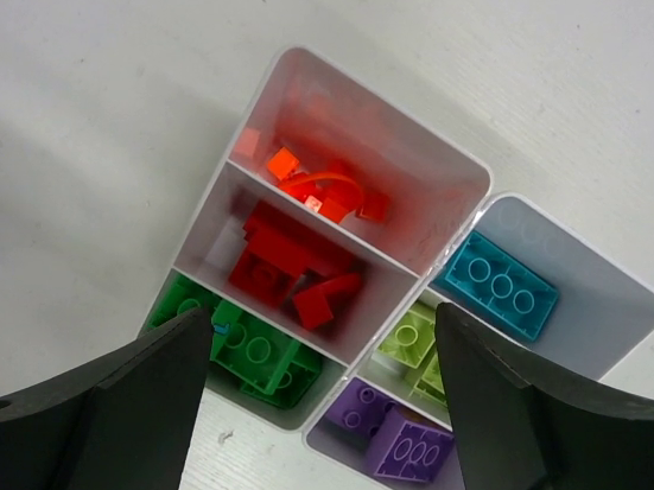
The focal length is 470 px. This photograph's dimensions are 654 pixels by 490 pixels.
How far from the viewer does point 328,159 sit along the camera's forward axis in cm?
28.3

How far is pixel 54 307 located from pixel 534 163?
12.89 inches

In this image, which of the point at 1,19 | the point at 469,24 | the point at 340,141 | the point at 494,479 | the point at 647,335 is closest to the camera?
the point at 494,479

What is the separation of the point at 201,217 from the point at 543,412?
6.42 inches

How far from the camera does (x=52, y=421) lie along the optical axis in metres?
0.069

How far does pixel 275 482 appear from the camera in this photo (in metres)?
0.303

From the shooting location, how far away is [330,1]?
304 mm

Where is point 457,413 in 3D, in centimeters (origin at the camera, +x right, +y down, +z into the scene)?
(3.5, 4.5, 12.2)

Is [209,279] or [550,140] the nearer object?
[209,279]

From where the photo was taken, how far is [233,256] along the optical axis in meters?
0.295

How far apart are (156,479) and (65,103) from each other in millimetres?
254

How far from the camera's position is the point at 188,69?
0.960ft

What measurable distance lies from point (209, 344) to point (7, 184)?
0.688 ft

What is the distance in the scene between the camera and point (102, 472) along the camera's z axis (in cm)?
8.2

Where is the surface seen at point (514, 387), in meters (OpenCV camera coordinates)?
(0.033, 0.025, 0.082)

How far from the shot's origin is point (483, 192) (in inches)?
7.15

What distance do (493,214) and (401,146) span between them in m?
0.052

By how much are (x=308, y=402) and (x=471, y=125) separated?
21.1cm

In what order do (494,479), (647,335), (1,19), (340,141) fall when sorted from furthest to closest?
(1,19) → (340,141) → (647,335) → (494,479)

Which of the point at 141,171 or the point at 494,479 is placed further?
the point at 141,171

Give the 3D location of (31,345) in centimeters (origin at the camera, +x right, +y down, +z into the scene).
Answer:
(-17.7, 6.0, 28.2)

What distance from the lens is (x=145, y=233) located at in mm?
290

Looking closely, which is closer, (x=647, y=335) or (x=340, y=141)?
(x=647, y=335)
